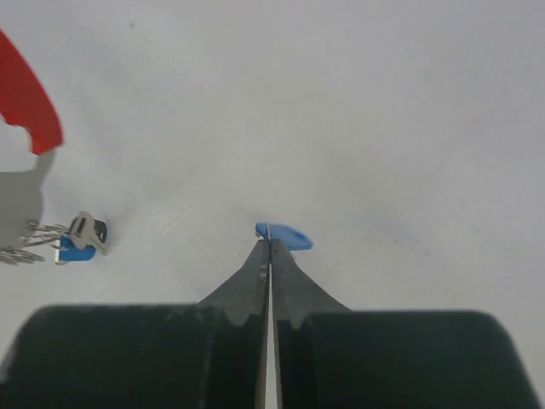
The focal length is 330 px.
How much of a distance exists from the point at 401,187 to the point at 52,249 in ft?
0.983

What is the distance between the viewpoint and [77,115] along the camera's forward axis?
29.9 centimetres

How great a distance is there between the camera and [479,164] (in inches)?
11.87

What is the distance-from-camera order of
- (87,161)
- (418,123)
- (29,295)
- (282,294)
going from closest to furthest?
1. (282,294)
2. (29,295)
3. (87,161)
4. (418,123)

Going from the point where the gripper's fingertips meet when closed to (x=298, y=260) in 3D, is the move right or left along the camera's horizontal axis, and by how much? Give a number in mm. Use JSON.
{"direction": "right", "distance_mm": 22}

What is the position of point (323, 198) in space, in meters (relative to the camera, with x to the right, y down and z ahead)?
(0.043, -0.009, 0.289)

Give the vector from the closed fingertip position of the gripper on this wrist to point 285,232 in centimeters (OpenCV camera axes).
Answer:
(1.2, 0.2, 13.0)

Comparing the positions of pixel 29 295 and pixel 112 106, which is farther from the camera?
pixel 112 106

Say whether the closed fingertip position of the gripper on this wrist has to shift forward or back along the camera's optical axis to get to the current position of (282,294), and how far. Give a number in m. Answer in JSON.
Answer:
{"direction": "back", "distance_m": 0.062}

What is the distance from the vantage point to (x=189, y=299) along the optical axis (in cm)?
26.1

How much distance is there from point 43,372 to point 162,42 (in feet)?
1.150

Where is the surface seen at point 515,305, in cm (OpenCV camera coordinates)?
(20.1, 8.0, 27.3)

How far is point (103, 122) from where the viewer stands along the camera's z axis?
11.73 inches

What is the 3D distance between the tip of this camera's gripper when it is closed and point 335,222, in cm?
14.5

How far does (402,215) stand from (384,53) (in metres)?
0.164

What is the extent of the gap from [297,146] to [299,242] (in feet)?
0.285

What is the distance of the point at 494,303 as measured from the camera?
0.272 m

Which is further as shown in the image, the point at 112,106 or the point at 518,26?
the point at 518,26

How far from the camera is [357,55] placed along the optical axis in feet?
1.062

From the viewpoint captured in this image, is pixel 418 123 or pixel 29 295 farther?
pixel 418 123

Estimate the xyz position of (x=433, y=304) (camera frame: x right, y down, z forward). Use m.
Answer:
(0.132, 0.078, 0.271)

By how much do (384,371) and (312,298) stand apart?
0.179 ft

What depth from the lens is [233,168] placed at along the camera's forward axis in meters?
0.292

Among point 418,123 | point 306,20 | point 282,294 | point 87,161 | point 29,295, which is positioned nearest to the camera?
point 282,294

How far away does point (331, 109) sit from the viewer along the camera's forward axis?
309 millimetres

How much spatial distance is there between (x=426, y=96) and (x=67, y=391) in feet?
1.158

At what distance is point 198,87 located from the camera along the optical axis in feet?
1.015
